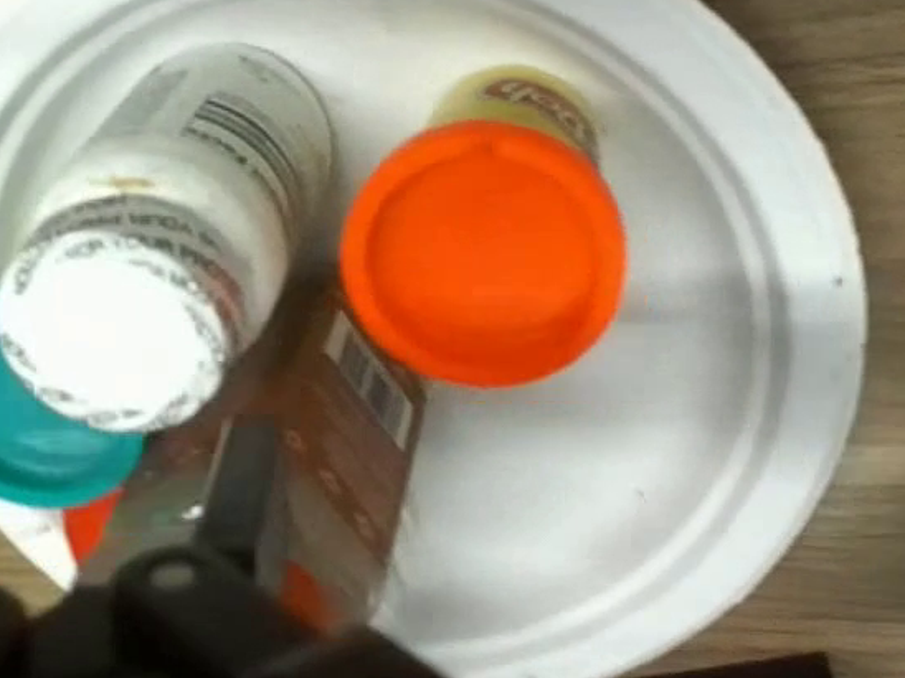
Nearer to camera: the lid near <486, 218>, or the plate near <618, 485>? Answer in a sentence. Of the lid near <486, 218> and the plate near <618, 485>, the lower depth value goes to the lid.
